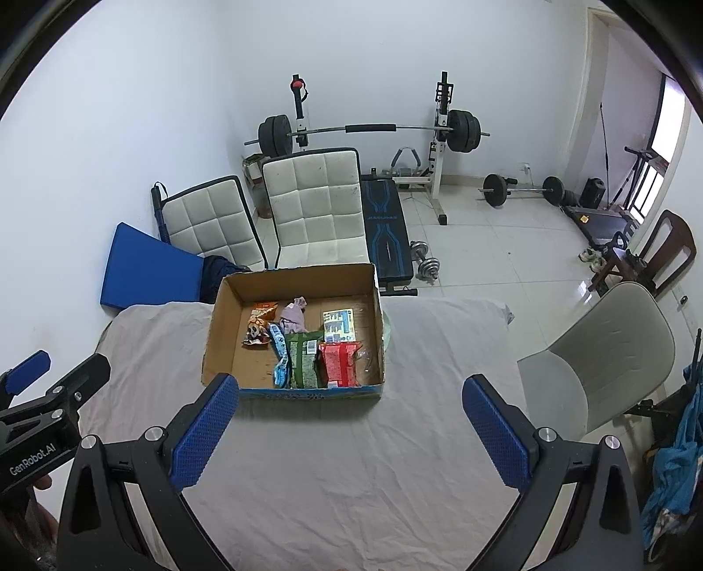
Is the surface at <430, 306> or is the surface at <265, 146> the farther one from the camera?
The surface at <265, 146>.
what is distance between the surface at <280, 230> and the surface at <160, 196>
(in cm) No need to be exact.
52 cm.
Guess how far the surface at <506, 284> is from the lens. (in cm) No need to be exact.
140 cm.
Which one is deeper in the image, the surface at <358, 233> or the surface at <536, 400>?
The surface at <358, 233>.
How far is the surface at <160, 196> from me, looking through this camera, in cm? No need to be exact.
77 cm.
depth of the surface at <280, 230>
(in cm) No need to be exact.
104 cm.
The surface at <506, 284> is how far from the surface at <536, 400>, in cm? No need to be exact.
91 cm.
